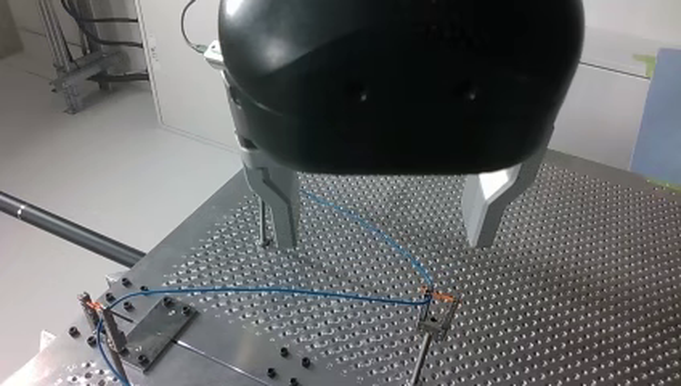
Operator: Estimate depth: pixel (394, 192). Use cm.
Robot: 87.1 centimetres
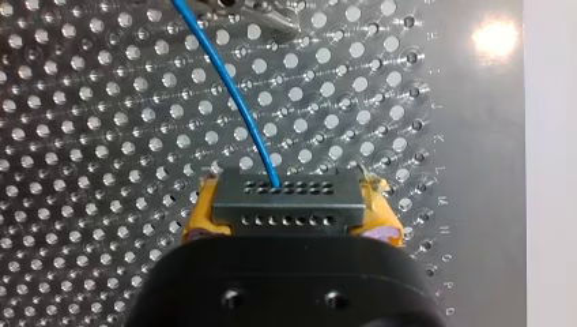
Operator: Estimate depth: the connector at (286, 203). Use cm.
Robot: 12.6 centimetres
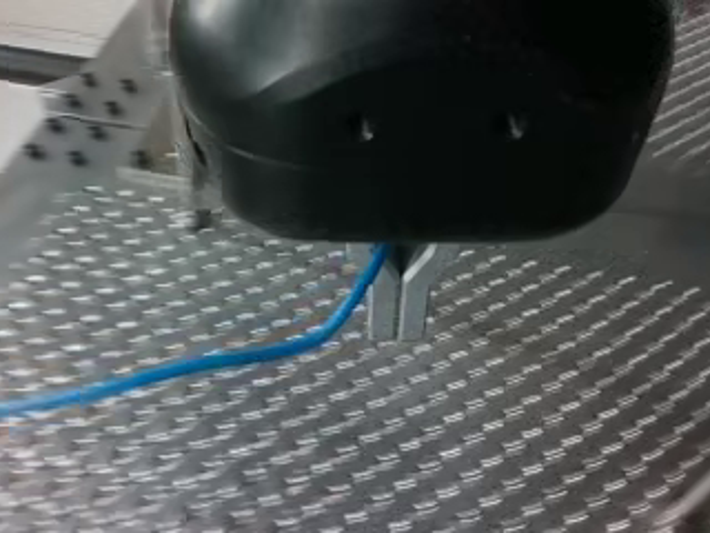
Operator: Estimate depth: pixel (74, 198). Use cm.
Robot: 42.5 centimetres
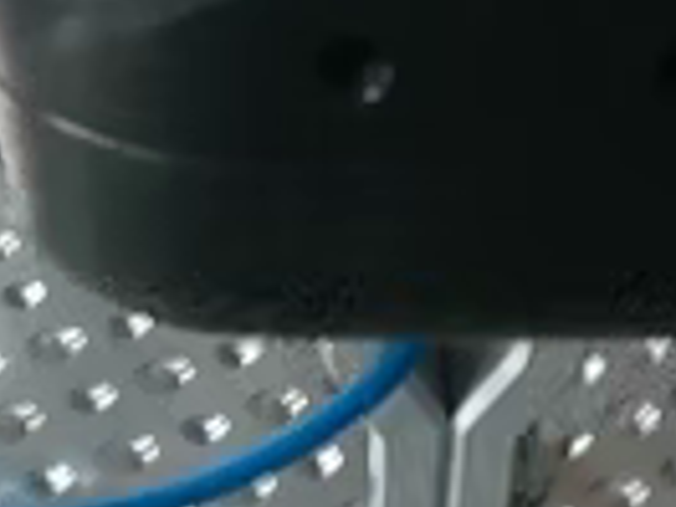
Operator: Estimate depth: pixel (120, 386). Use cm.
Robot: 26.4 centimetres
